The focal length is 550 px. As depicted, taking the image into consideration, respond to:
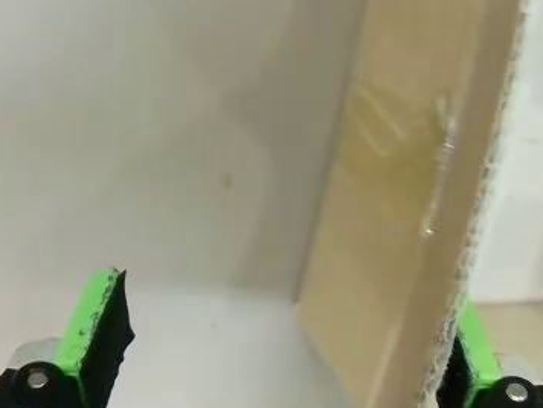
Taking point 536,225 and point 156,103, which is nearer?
point 156,103

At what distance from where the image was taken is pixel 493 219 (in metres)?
0.352

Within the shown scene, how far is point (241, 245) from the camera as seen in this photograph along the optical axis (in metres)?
0.306

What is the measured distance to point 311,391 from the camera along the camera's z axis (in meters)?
0.360

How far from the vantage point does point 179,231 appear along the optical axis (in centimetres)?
29.2

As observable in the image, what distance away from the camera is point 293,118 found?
0.289m

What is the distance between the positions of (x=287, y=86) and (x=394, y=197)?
0.276 feet

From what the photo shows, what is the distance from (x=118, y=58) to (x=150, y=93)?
0.024 metres

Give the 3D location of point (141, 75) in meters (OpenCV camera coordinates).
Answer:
(-0.063, -0.062, 0.259)

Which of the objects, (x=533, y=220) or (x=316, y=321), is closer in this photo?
(x=316, y=321)

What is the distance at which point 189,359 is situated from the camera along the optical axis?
0.322 meters

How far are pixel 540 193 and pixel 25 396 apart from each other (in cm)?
35.9

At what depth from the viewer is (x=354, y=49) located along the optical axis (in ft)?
0.938

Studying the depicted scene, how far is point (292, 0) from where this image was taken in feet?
0.877

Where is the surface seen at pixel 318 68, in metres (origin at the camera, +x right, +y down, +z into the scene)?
(0.025, -0.071, 0.284)

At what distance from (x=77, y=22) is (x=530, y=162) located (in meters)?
0.293

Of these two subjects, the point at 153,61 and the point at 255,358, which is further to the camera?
the point at 255,358

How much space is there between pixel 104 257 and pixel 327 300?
0.121m

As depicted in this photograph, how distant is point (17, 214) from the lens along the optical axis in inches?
10.36

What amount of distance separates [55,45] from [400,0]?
0.166m

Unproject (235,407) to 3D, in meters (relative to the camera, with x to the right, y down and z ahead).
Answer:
(-0.022, 0.132, 0.345)
